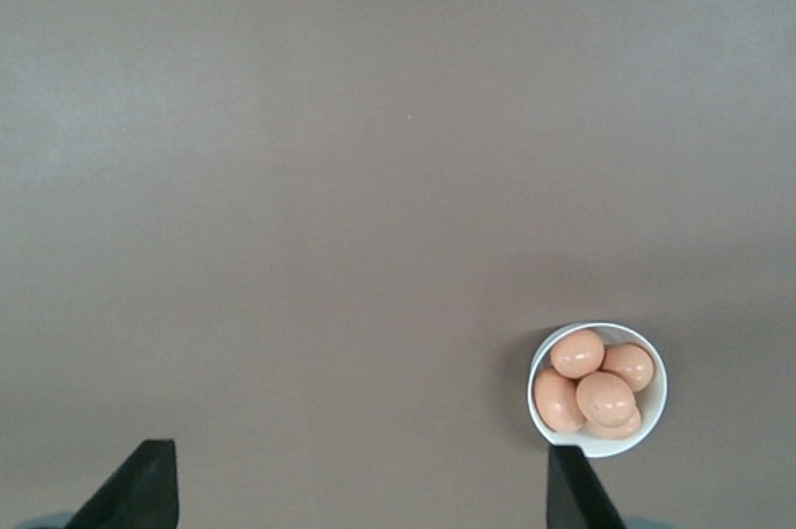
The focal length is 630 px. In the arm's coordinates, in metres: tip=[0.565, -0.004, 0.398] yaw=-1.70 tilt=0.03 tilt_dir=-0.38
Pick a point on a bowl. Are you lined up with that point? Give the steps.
Bowl: at (651, 397)
Where the gripper would land: (389, 255)
Gap right in the picture ≈ 0.223 m
Gap up in the picture ≈ -0.122 m
Picture right, in the arm's axes = (cos(yaw), sin(yaw)) = (cos(-1.70), sin(-1.70)) = (-0.129, -0.992)
Picture up, in the arm's axes = (-sin(yaw), cos(yaw)) = (0.992, -0.129)
Move = gap right · picture right + gap up · picture up = 0.223 · (-0.129, -0.992) + (-0.122) · (0.992, -0.129) = (-0.150, -0.205) m
New position = tip + move = (0.565, -0.004) + (-0.150, -0.205) = (0.415, -0.209) m
Length of the move = √((-0.150)² + (-0.205)²) = 0.254 m
Lined up (within 0.02 m)? 0.254 ≥ 0.02, so no
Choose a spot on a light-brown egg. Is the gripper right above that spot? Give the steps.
Light-brown egg: at (628, 363)
Where the gripper would land: (389, 255)
Gap right in the picture ≈ 0.200 m
Gap up in the picture ≈ -0.090 m
Picture right, in the arm's axes = (cos(yaw), sin(yaw)) = (cos(-1.70), sin(-1.70)) = (-0.129, -0.992)
Picture up, in the arm's axes = (-sin(yaw), cos(yaw)) = (0.992, -0.129)
Move = gap right · picture right + gap up · picture up = 0.200 · (-0.129, -0.992) + (-0.090) · (0.992, -0.129) = (-0.115, -0.187) m
New position = tip + move = (0.565, -0.004) + (-0.115, -0.187) = (0.450, -0.191) m
Length of the move = √((-0.115)² + (-0.187)²) = 0.220 m
Lined up (within 0.02 m)? 0.220 ≥ 0.02, so no
